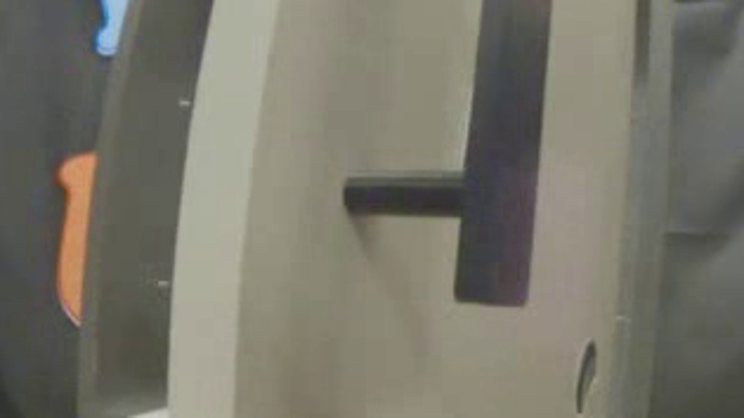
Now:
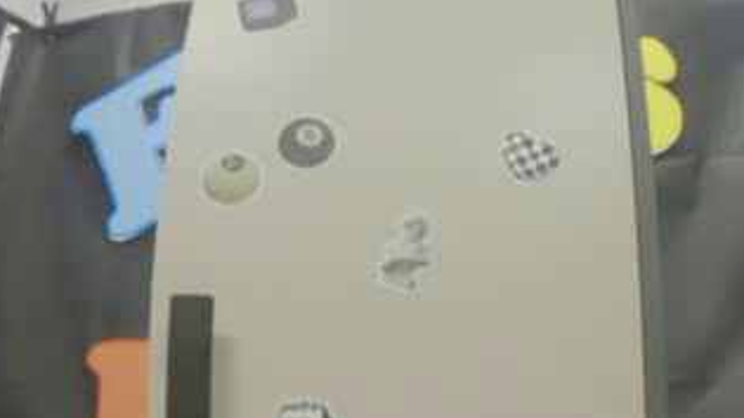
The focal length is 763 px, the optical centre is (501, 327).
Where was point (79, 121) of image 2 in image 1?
out of view
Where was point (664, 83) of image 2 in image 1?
out of view
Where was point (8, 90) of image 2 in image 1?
out of view
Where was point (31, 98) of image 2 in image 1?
out of view
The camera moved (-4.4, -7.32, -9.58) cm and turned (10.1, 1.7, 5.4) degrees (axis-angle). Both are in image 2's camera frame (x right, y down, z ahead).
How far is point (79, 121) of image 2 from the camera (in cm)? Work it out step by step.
Match in image 1: out of view, so can't triangulate
Estimated depth ≈ 111.6 cm
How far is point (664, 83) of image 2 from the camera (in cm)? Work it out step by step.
Match in image 1: out of view, so can't triangulate
Estimated depth ≈ 113.2 cm
